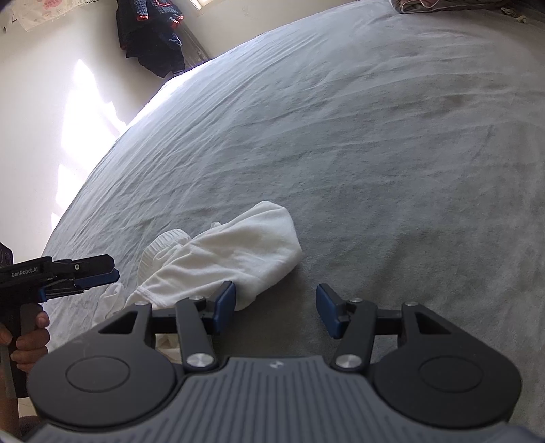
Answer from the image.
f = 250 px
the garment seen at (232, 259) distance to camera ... 16.3 centimetres.
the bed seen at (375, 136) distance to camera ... 24.0 centimetres.
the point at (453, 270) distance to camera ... 13.1 centimetres.
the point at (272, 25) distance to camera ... 181.1 centimetres.
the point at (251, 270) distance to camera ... 15.3 centimetres.
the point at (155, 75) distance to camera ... 198.1 centimetres.
